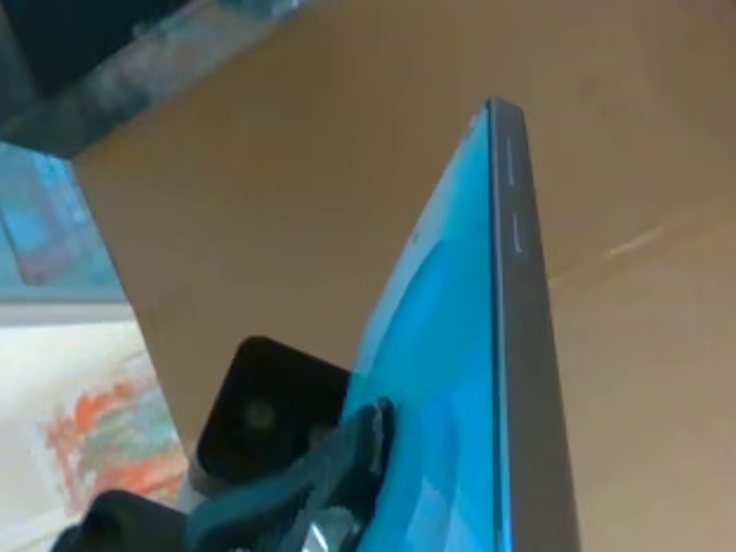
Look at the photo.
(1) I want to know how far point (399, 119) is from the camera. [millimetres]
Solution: 821 mm
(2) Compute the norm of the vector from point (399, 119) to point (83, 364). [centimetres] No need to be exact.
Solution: 164 cm
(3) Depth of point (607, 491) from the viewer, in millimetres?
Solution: 758 mm
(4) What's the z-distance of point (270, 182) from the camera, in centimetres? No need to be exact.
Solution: 86 cm
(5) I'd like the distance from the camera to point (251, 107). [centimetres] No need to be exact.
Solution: 87 cm
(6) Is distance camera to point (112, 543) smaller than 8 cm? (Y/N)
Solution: N
